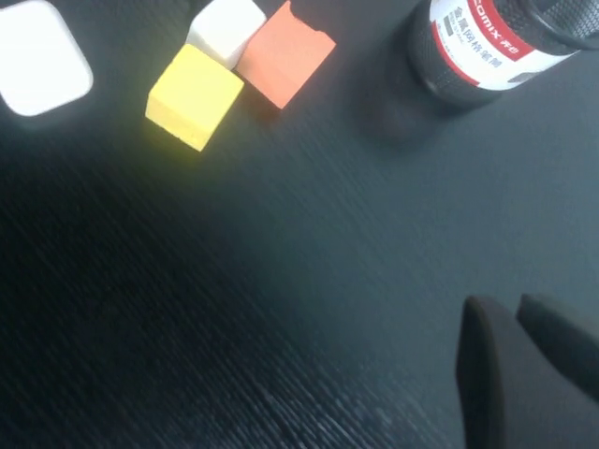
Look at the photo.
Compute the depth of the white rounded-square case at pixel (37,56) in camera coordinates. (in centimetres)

26.9 centimeters.

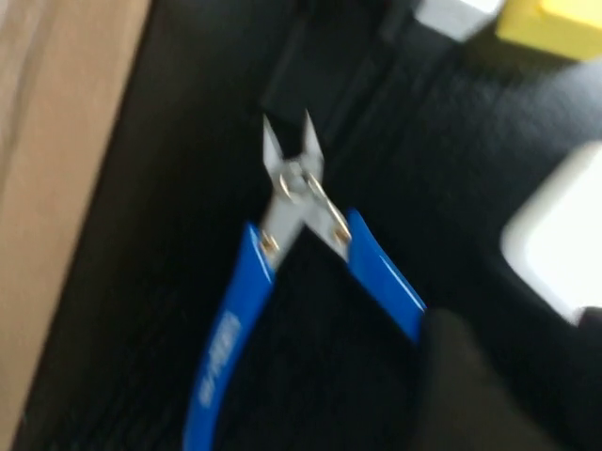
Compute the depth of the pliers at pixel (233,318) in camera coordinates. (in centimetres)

19.4 centimeters.

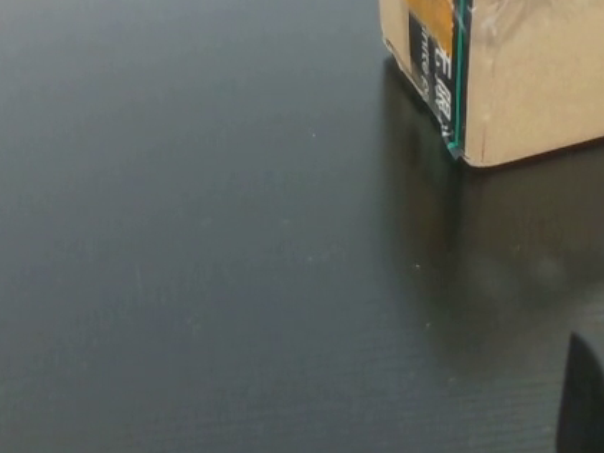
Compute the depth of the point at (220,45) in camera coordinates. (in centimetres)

42.9 centimeters.

